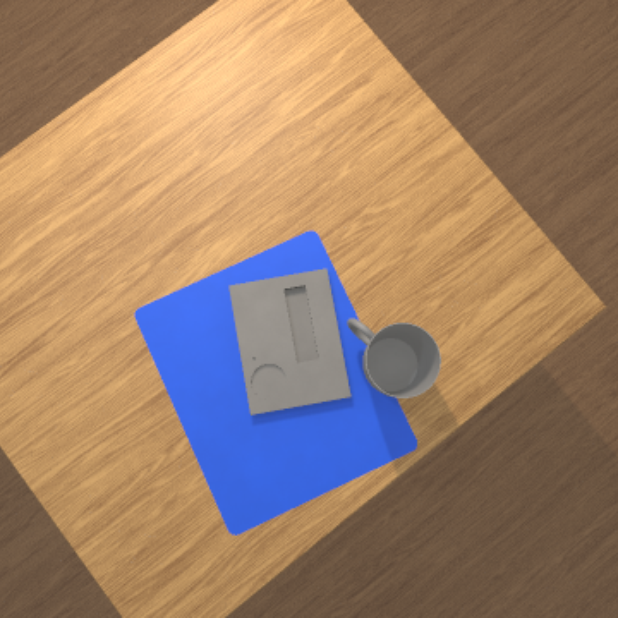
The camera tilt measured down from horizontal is 82°.
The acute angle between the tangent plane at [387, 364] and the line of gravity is 90°.
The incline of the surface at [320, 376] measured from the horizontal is 0°.
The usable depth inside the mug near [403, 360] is 116 mm.
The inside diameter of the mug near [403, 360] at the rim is 94 mm.
